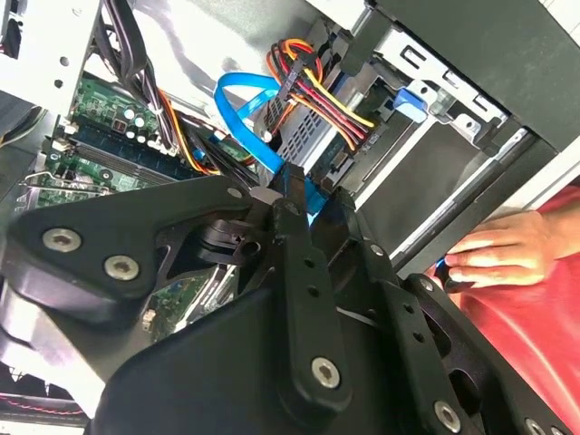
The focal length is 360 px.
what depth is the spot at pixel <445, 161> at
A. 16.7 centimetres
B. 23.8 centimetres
B.
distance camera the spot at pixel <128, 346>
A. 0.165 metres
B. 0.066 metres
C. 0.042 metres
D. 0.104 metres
B.
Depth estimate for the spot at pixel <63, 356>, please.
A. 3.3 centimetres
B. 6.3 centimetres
B.
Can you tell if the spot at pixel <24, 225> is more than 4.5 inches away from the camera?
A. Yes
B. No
B.
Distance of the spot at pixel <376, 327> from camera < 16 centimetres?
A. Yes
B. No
A.
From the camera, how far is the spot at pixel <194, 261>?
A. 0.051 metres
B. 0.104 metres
B.
